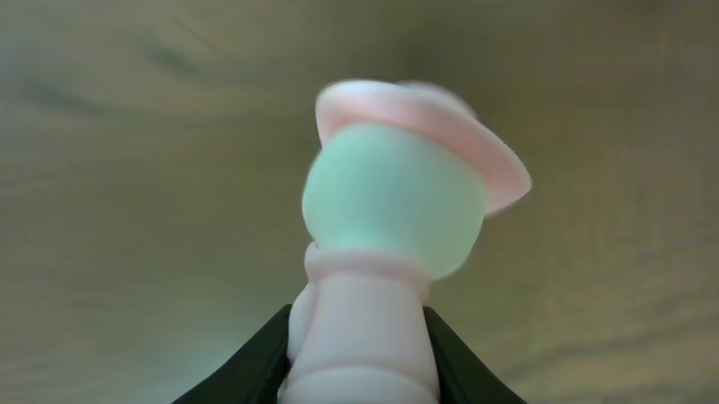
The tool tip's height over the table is 13.6cm.
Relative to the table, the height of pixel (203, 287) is 0.0cm.
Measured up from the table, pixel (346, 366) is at 16.1cm.
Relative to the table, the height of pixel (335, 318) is 15.2cm.
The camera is 23.4cm above the table.
